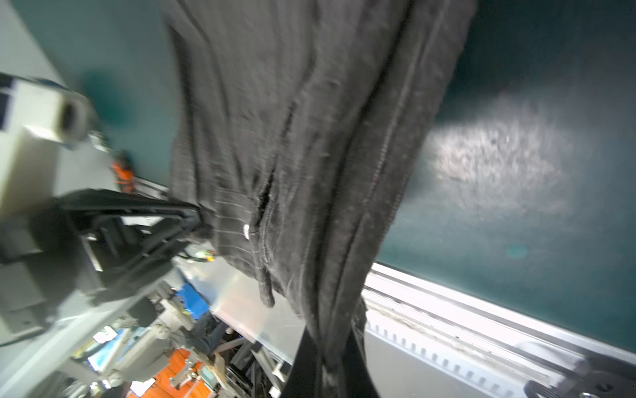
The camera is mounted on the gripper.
Prompt: How far back from the lens is the spot at (524, 150)? Roughly is fine.
Response: 5 inches

Prompt: Could you estimate how far the spot at (307, 326) is from the camera?
A. 2 inches
B. 3 inches
Response: B. 3 inches

Prompt: Estimate the distance between the camera and the spot at (226, 307).
A. 14 inches
B. 27 inches
C. 52 inches
Response: B. 27 inches

Prompt: What distance separates the spot at (524, 150) from the spot at (413, 380)?
A. 40 inches
B. 27 inches
C. 12 inches
D. 18 inches
Response: C. 12 inches

Prompt: Which is nearer to us in this shot, the spot at (539, 176) or the spot at (90, 165)?
A. the spot at (539, 176)
B. the spot at (90, 165)
Response: A. the spot at (539, 176)

Prompt: Guess how far the spot at (413, 380) is from the lens.
A. 12 inches
B. 6 inches
C. 25 inches
Response: A. 12 inches

